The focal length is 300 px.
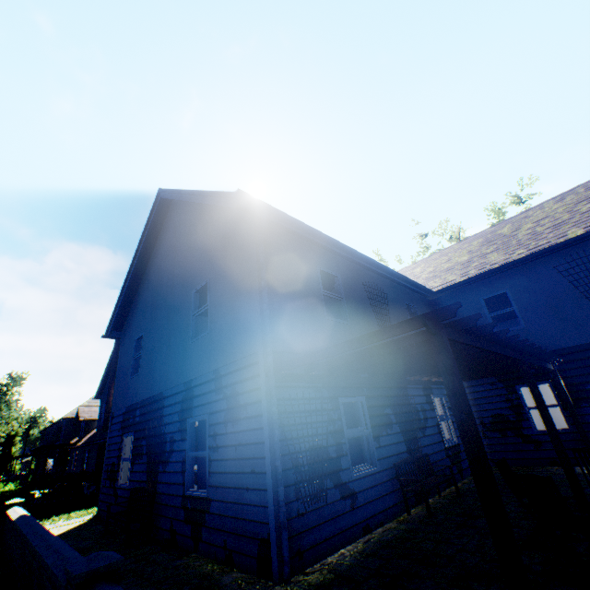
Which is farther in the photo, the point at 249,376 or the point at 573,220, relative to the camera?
the point at 573,220

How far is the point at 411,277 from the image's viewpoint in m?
17.3

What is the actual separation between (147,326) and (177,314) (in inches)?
105

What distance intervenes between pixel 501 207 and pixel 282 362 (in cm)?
2532

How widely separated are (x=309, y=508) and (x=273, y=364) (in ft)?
8.27

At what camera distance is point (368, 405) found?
7.39m

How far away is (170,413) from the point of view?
8117 millimetres

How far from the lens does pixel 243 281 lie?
6766mm

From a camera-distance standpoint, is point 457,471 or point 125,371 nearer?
point 457,471

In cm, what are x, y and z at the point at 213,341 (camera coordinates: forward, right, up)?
(721, -199, -114)

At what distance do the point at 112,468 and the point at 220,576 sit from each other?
26.7 feet

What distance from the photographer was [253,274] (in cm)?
653

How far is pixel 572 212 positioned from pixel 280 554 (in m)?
15.8

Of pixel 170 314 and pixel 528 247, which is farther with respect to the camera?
pixel 528 247

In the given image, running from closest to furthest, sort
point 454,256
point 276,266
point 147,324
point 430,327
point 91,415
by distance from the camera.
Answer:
point 430,327 < point 276,266 < point 147,324 < point 454,256 < point 91,415

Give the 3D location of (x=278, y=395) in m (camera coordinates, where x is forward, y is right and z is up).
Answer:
(5.58, -0.31, -1.91)

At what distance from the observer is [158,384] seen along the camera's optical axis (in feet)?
30.1

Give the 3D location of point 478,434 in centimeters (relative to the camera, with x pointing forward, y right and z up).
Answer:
(322, 201, -152)

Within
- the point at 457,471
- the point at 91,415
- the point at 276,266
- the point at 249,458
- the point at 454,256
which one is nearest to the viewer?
the point at 249,458

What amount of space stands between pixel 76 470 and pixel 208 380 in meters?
32.2

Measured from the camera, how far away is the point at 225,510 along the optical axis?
5.53 meters

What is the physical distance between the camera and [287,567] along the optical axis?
14.2 feet

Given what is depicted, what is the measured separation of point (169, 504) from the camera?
7098 millimetres
